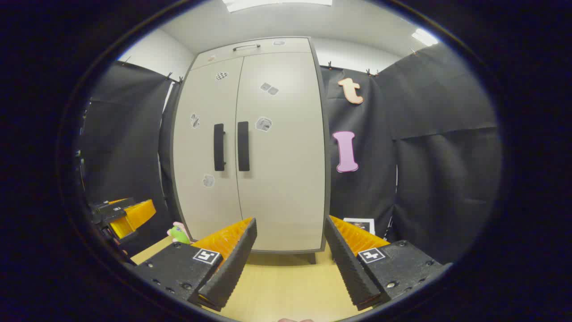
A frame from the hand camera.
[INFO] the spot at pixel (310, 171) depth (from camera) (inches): 15.7
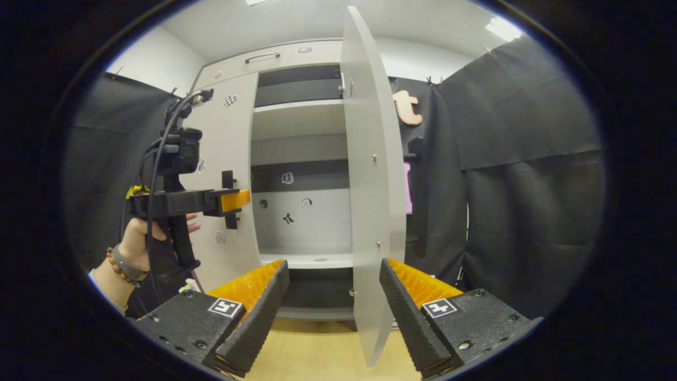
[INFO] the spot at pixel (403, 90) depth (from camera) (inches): 36.7
